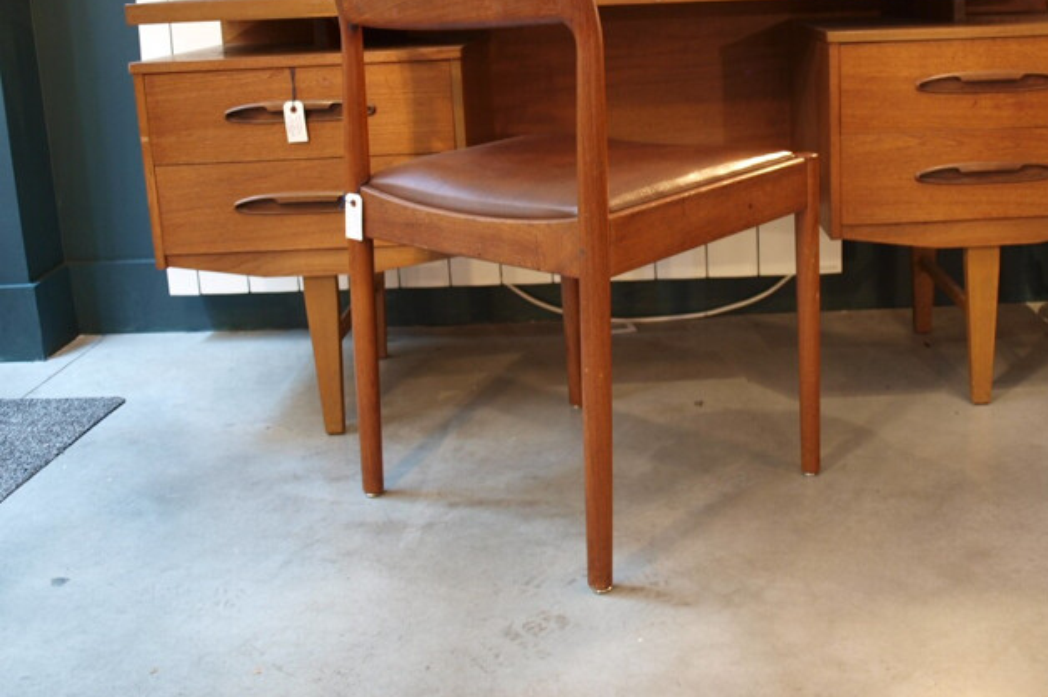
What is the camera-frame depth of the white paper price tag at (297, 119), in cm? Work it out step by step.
Opposite edges: (291, 100), (298, 144)
Physical span parallel to the image plane ≈ 6.4 cm
Apparent span = sqrt((298 - 291)^2 + (144 - 100)^2) = 45 px
Focal length ≈ 1150 px
Depth = focal length * physical span / apparent span = 1150 * 6.4 / 45 = 163.6 cm
